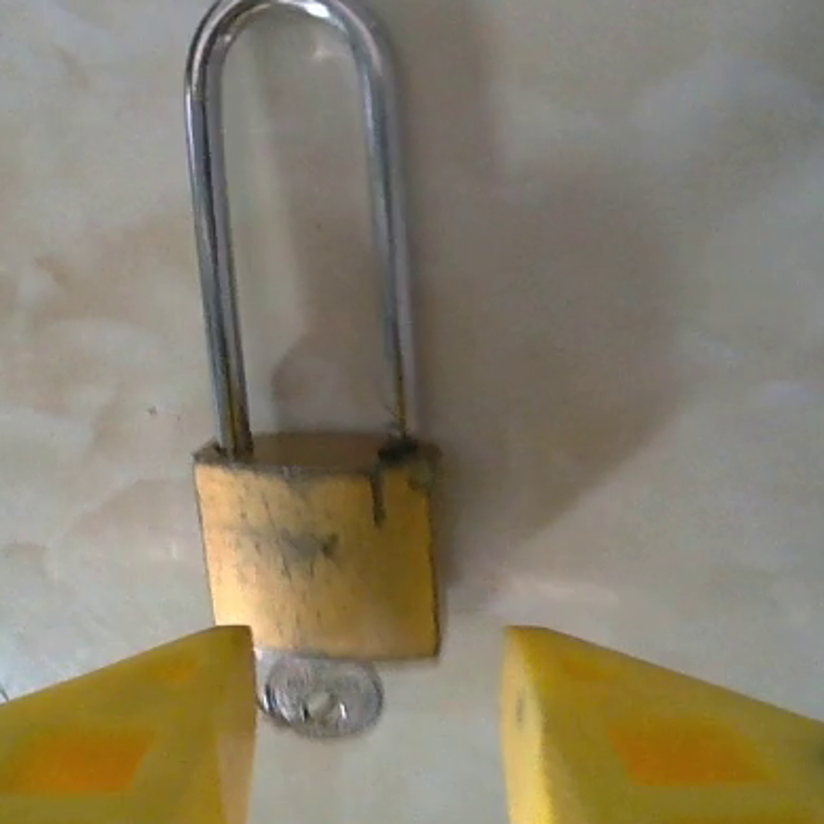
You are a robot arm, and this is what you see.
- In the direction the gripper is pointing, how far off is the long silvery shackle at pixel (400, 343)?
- roughly 24 mm
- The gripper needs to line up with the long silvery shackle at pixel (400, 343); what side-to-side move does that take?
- right by 3 mm
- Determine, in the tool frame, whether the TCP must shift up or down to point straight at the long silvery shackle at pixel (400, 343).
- up
